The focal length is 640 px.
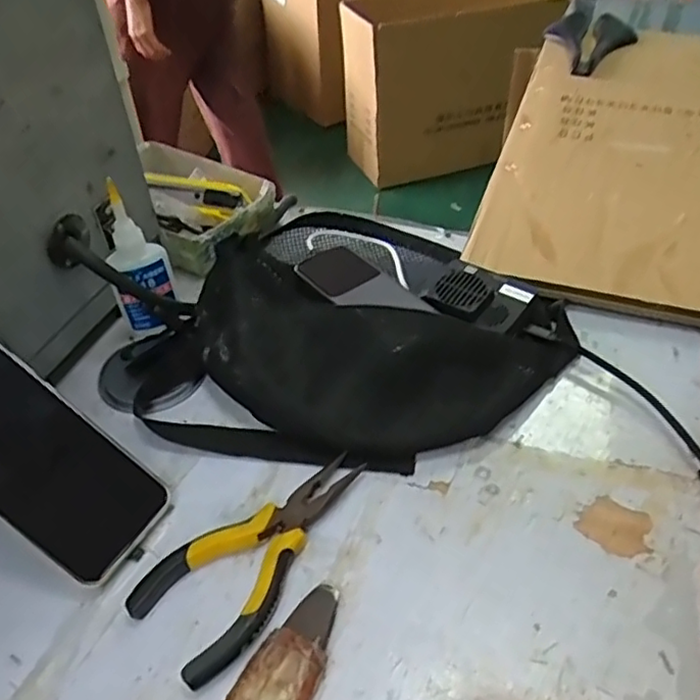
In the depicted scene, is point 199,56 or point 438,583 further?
point 199,56

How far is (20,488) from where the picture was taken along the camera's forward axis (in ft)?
1.220

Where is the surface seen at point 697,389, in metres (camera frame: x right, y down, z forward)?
(0.250, 0.028, 0.459)

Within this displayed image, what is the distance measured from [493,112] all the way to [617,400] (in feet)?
6.225

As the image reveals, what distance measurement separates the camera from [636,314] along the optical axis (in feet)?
1.690

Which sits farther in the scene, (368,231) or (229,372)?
(368,231)

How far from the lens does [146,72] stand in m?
1.548

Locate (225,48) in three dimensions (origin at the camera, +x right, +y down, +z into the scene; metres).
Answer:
(-0.346, -0.835, 1.765)

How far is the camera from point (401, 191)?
2.131 m

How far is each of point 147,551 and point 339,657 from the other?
13.5 centimetres

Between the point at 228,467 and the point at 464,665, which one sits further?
the point at 228,467

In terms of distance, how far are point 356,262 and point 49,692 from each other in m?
0.348

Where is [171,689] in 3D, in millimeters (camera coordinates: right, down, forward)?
(-92, 176, 330)

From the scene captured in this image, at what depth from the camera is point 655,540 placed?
1.249 feet

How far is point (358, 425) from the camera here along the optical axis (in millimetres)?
428

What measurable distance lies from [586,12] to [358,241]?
31.50 inches

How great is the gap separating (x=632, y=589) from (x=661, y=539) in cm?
4.0

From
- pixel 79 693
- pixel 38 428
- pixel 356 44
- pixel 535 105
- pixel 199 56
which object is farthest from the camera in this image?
pixel 356 44

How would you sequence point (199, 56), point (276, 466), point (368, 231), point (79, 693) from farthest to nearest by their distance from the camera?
point (199, 56)
point (368, 231)
point (276, 466)
point (79, 693)

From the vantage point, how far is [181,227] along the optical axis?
582mm

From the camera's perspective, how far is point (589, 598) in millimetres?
358

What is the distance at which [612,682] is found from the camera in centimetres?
32.5

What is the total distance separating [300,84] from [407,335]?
2.516 metres
